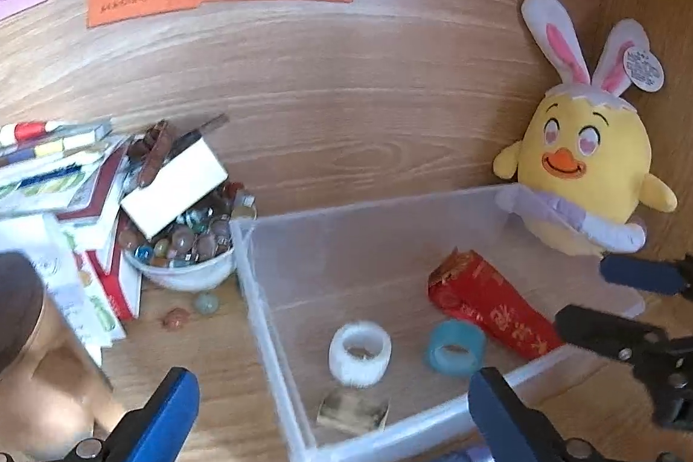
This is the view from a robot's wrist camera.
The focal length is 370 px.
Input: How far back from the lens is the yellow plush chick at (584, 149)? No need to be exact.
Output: Judging by eye, the yellow plush chick at (584, 149) is 27 centimetres from the camera.
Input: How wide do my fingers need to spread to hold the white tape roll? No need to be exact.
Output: The width of the white tape roll is 4 centimetres.
